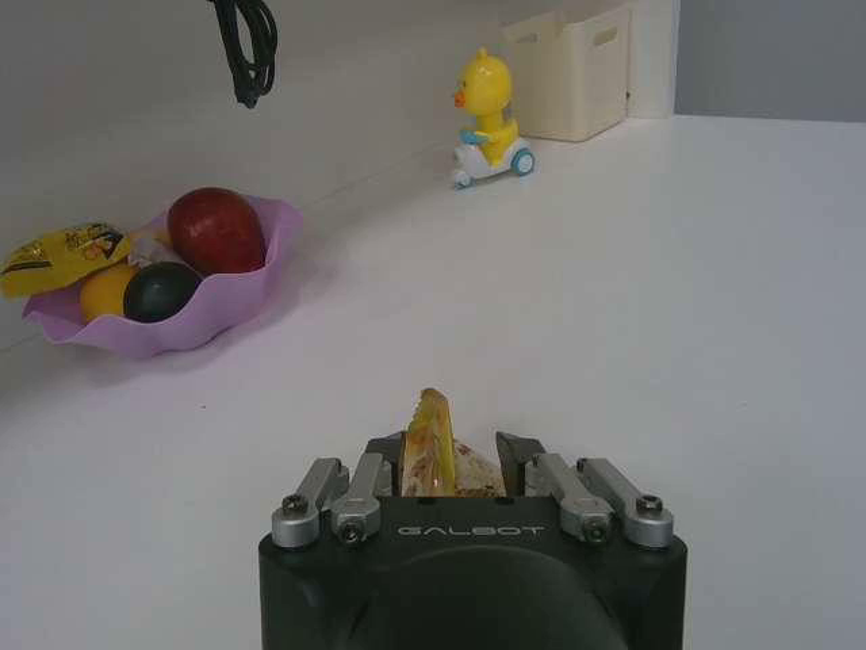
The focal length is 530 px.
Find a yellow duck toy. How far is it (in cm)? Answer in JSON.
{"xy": [491, 149], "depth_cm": 53.8}
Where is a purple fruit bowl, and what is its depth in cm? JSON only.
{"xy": [226, 298], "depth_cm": 37.6}
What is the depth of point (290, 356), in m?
0.372
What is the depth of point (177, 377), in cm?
38.0
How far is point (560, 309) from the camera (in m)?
0.351
